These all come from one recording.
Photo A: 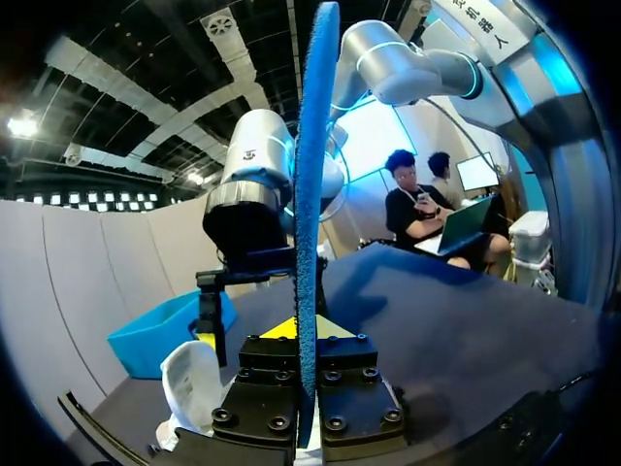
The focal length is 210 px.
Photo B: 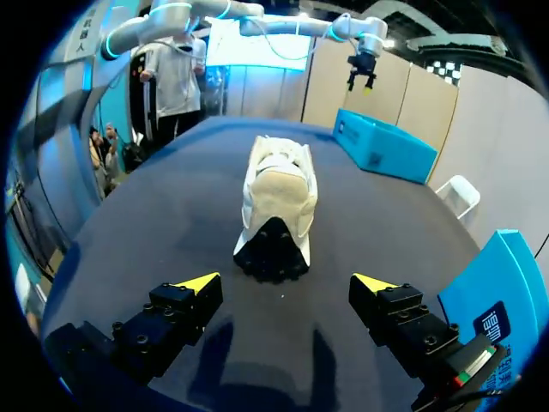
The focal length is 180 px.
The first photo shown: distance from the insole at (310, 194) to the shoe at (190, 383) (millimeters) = 169
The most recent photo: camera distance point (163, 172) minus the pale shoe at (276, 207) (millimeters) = 201
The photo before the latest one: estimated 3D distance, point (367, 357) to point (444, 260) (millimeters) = 987
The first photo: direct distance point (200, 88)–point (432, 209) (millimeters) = 4687
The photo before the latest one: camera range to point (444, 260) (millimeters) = 827
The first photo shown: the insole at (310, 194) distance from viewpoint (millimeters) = 56
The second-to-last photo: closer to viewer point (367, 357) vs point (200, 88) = point (367, 357)
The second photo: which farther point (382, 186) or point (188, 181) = point (382, 186)
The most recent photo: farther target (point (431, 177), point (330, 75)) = point (431, 177)
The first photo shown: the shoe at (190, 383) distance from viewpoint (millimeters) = 111
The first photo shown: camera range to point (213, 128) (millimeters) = 4632
